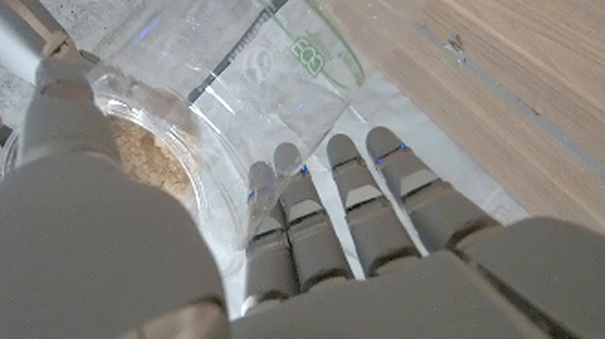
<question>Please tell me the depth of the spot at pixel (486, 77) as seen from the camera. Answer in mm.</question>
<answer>406 millimeters</answer>
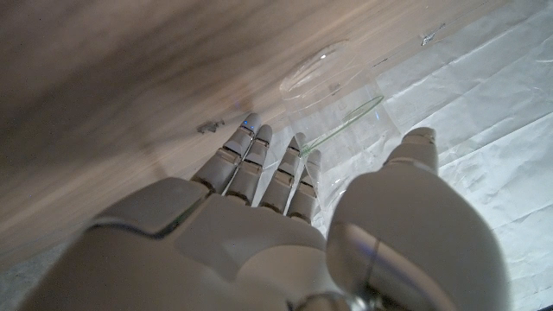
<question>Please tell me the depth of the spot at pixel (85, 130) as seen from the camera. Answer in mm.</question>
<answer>71 millimeters</answer>
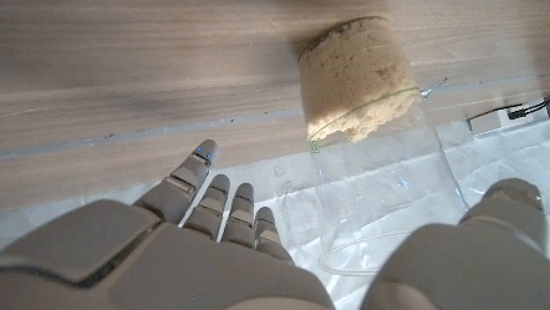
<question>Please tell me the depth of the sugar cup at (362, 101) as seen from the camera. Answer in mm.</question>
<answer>148 millimeters</answer>
